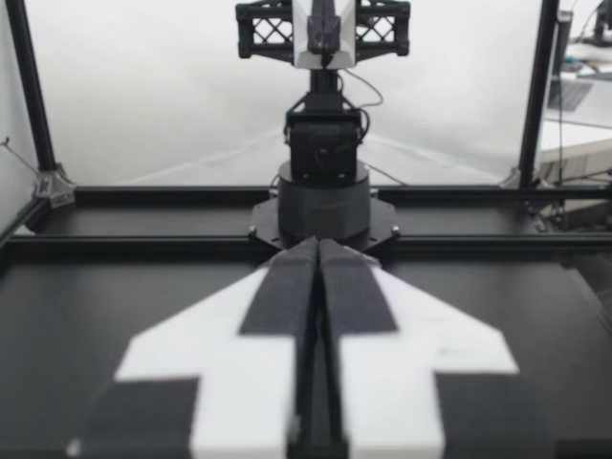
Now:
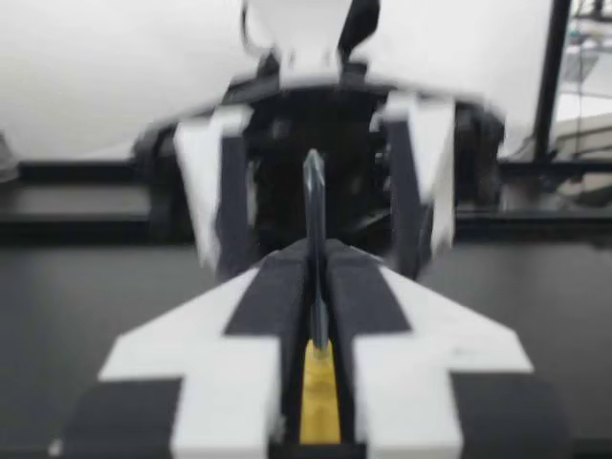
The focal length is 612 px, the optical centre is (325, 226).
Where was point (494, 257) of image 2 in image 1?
[479, 275]
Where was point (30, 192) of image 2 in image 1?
[83, 215]
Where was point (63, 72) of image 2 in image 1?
[111, 110]
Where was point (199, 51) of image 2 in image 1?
[228, 90]
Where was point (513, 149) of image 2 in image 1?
[503, 178]
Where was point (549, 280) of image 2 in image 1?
[523, 294]
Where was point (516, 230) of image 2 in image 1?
[500, 251]
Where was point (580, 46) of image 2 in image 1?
[577, 73]
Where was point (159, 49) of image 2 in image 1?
[193, 89]
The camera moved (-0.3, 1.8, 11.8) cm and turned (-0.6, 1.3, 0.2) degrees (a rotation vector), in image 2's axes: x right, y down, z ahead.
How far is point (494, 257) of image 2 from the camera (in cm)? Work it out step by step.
Match in image 1: (479, 275)
Lens distortion: small
Corrected for the turn = (479, 275) rotated by (0.6, -1.3, -0.2) degrees = (464, 268)
Shift in x = 464 - 494 = -30 px
Pixels from centre = 464 - 325 = 139 px
Depth = (focal length × move right - pixels from centre × move ahead) / shift = (612 × (-0.3) - 139 × 11.8) / (-30) = (-183.6 - 1640.2) / (-30) = -1823.8 / (-30) = 60.8 cm
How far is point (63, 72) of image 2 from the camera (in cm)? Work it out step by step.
Match in image 1: (111, 110)
Lens distortion: small
Corrected for the turn = (111, 110) rotated by (0.6, -1.3, -0.2) degrees = (94, 103)
Shift in x = 94 - 63 = 31 px
Pixels from centre = 94 - 325 = -231 px
Depth = (focal length × move right - pixels from centre × move ahead) / shift = (612 × (-0.3) - (-231) × 11.8) / 31 = (-183.6 - (-2725.8)) / 31 = 2542.2 / 31 = 82.0 cm
